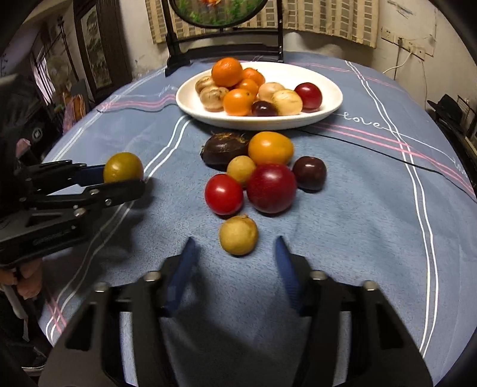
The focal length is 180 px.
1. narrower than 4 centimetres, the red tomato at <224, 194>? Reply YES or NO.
YES
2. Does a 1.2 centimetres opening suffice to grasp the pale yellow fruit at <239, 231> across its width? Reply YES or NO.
NO
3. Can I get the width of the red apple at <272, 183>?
3.6 centimetres
